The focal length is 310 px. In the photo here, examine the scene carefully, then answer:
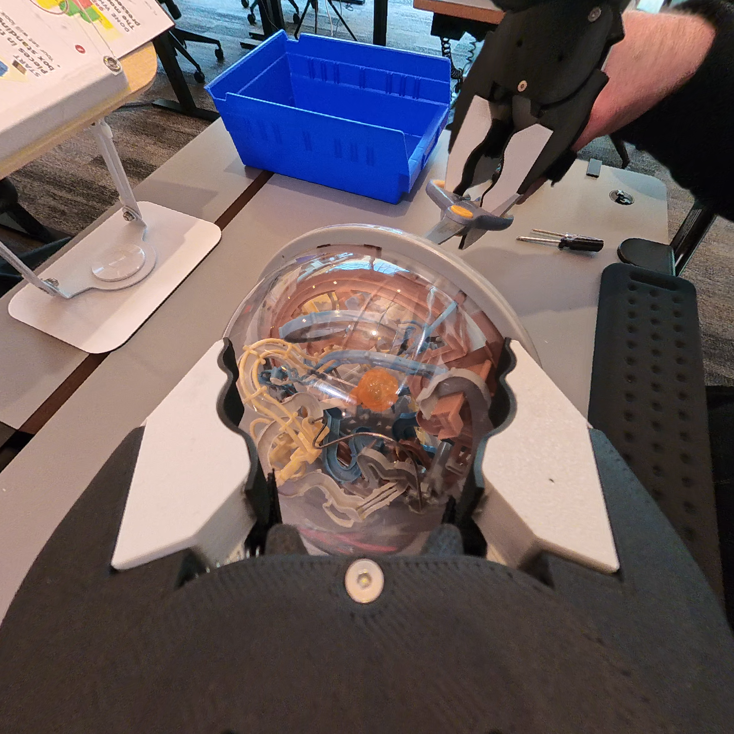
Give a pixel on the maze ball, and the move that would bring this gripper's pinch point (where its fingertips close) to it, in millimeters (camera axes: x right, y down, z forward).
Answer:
(369, 393), offset (1, 27, -12)

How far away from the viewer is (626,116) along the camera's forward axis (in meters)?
0.225

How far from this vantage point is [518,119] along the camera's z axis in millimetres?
237

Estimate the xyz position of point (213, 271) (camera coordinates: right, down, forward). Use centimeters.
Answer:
(-19.8, -12.4, 39.8)

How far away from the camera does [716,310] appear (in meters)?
1.319

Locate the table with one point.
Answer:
[170, 336]

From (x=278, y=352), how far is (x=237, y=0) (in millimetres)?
4550

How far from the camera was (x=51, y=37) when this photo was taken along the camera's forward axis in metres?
0.261

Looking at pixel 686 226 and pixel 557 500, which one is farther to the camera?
pixel 686 226

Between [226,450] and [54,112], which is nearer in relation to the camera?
[226,450]

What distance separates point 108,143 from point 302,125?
218 mm

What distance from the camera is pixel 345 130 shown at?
0.385 m

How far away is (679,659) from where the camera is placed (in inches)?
1.75

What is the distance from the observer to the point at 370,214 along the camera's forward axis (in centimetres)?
44.9

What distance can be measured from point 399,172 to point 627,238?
1.063ft

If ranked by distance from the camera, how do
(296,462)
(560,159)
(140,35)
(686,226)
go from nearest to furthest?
(296,462)
(560,159)
(140,35)
(686,226)

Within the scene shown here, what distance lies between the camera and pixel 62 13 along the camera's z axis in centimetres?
26.7

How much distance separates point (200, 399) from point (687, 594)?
11.5cm

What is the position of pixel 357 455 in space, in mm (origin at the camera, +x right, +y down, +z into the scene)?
(-5, 42, 146)
